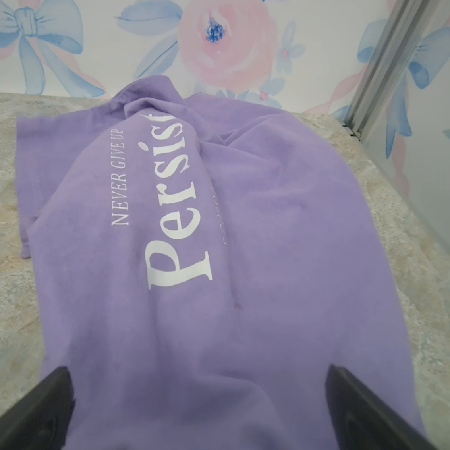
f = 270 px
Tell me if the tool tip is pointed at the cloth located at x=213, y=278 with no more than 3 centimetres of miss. Yes
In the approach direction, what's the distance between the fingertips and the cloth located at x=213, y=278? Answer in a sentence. Along where the gripper points, the separation between its tips and the cloth located at x=213, y=278 is 74 millimetres.
